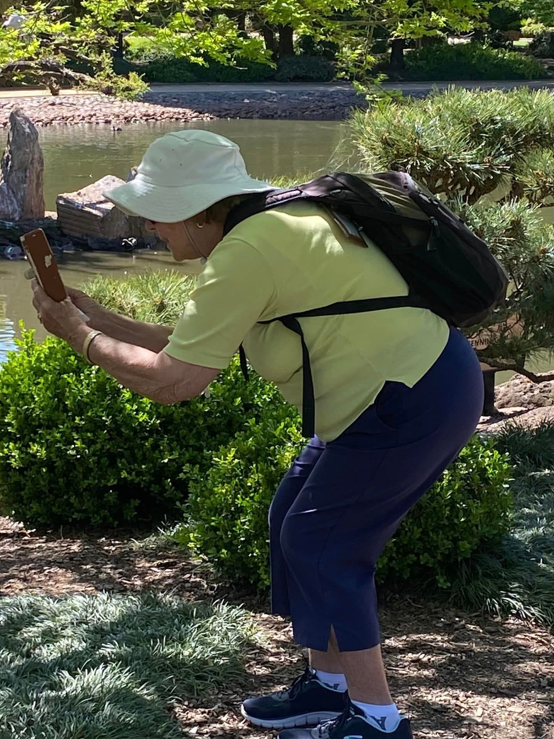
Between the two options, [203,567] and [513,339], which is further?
[513,339]

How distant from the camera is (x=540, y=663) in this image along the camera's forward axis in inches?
132

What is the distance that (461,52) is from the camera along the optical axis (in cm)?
4089

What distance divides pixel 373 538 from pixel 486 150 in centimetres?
423

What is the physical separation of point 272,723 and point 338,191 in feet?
4.92

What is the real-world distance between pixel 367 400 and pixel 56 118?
3329cm

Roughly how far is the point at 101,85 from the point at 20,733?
13435mm

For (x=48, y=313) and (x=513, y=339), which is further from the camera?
(x=513, y=339)

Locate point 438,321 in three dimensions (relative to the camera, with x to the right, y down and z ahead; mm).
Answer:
(393, -117, 2439)

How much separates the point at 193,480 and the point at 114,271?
11.5 m

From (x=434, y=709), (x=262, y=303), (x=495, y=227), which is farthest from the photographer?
(x=495, y=227)

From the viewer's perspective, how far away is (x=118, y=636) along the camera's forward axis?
3.18m

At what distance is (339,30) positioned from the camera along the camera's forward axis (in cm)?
642

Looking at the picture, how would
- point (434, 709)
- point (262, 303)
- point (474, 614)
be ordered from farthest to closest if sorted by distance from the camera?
point (474, 614) > point (434, 709) > point (262, 303)

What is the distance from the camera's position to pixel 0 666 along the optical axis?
9.73 feet

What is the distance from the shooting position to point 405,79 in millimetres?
40410

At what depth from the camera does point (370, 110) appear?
263 inches

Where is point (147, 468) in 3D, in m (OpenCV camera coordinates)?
(-0.60, 0.45, 4.61)

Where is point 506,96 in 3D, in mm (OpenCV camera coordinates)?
(1457, -1736, 6383)

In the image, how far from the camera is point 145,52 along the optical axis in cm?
3810

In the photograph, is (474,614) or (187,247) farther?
(474,614)

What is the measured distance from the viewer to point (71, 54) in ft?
39.2

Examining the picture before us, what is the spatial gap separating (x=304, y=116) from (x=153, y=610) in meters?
32.7
